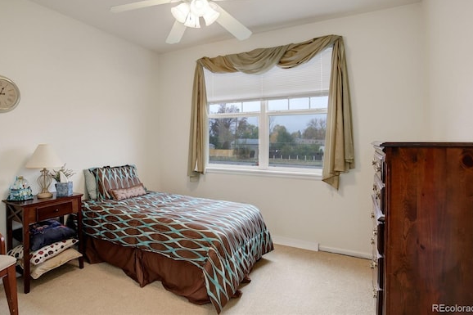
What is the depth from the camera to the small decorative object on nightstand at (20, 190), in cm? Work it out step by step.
Edge pixels: (7, 196), (33, 196)
True size across the line of sight ≈ 24.8 cm
Size in the image = 33 - 7 = 26 px
Focal length ≈ 250 px
Depth = focal length * true size / size in the image = 250 * 24.8 / 26 = 238.5 cm
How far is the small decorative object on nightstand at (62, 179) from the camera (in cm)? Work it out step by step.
Edge pixels: (64, 164), (64, 196)
True size across the line of sight ≈ 33.9 cm
Size in the image = 196 - 164 = 32 px
Depth = focal length * true size / size in the image = 250 * 33.9 / 32 = 264.8 cm
